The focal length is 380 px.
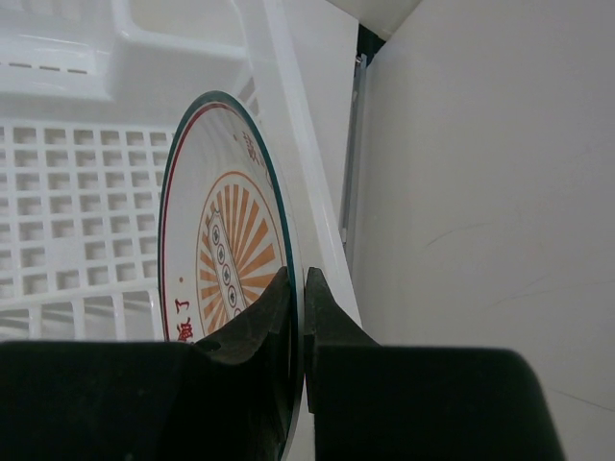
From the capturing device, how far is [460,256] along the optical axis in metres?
0.326

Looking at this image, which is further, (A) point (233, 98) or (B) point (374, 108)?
(B) point (374, 108)

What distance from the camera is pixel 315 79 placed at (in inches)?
18.83

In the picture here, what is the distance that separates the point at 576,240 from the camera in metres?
0.240

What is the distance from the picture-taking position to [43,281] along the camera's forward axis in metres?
0.275

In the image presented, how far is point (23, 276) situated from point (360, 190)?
37.3cm

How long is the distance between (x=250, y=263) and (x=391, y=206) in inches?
11.27

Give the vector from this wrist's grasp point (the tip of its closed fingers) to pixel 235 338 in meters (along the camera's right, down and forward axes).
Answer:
(-0.011, 0.004, -0.071)

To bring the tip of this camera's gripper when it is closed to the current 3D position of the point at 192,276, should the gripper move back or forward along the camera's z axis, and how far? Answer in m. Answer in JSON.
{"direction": "forward", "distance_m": 0.108}

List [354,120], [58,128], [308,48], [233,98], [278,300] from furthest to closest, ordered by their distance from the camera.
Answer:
[354,120], [308,48], [58,128], [233,98], [278,300]

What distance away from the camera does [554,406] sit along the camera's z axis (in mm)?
225

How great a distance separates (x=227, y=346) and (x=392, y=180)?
1.337 ft

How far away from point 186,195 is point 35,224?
0.442 feet

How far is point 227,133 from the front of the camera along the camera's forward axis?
0.192 metres

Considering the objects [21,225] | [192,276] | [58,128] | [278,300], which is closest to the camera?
[278,300]

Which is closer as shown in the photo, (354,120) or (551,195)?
(551,195)

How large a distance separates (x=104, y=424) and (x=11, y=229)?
1.054 feet

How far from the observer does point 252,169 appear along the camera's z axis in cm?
17.8

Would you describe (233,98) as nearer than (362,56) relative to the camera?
Yes

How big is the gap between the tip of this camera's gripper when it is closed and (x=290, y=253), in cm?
2.0

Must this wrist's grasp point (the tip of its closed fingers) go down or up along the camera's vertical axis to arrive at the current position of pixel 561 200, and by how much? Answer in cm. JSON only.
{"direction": "up", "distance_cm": 3.8}

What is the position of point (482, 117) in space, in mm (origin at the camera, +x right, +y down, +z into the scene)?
(154, -102, 346)

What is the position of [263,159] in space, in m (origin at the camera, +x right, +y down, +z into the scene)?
(-0.021, -0.027, 0.151)

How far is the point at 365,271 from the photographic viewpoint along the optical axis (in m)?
0.458

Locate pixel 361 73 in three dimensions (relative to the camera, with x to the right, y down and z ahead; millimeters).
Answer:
(70, -235, 572)

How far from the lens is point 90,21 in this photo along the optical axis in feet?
1.040

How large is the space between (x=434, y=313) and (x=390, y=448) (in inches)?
12.95
